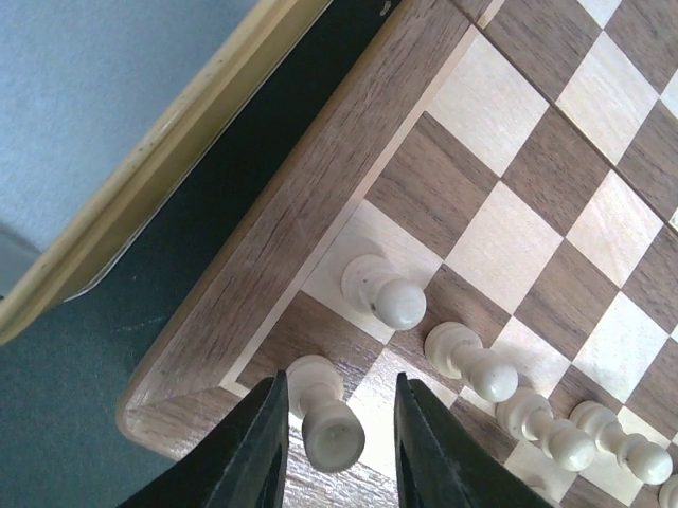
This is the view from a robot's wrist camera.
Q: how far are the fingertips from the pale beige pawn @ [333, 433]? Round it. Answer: roughly 1 centimeter
